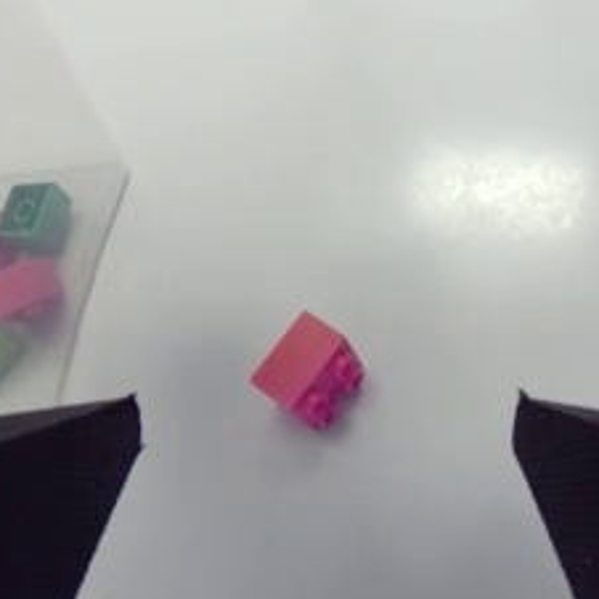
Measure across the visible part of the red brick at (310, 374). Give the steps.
Actual size ≈ 3.1 cm
Endpoints: (285, 408), (341, 335)
Apparent size = √((341 − 285)² + (408 − 335)²) = 92 px
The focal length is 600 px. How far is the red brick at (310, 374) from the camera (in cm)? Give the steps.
Distance from the camera = focal length × actual size ÷ apparent size = 600 × 3.1 ÷ 92 = 20.2 cm
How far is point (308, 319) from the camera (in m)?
0.21
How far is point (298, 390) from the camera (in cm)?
19.7
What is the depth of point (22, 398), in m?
0.22
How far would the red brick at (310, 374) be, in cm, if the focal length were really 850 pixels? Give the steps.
Distance from the camera = focal length × actual size ÷ apparent size = 850 × 3.1 ÷ 92 = 28.6 cm
